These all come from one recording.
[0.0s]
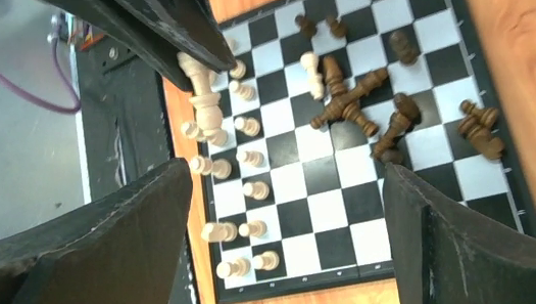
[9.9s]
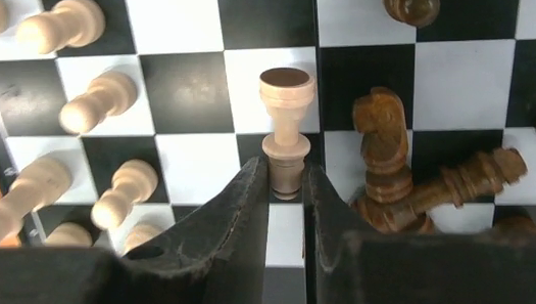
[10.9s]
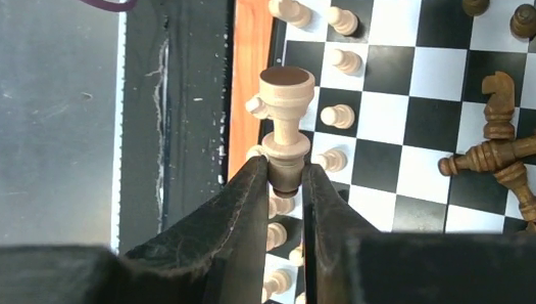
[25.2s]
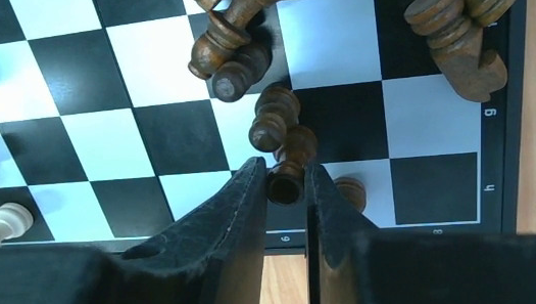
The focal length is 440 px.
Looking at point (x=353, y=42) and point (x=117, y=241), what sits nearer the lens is point (x=353, y=42).
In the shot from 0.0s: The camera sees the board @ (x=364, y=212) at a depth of 36.6 centimetres.
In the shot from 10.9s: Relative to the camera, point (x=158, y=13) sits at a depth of 40.0 centimetres.
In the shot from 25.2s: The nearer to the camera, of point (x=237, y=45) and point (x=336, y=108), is point (x=237, y=45).
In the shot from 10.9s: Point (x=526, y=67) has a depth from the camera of 23.6 centimetres.
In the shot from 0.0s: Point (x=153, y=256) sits 11.6 centimetres from the camera.
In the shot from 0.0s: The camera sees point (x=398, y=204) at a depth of 12.2 centimetres.
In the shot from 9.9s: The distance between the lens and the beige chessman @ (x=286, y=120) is 12.9 centimetres.
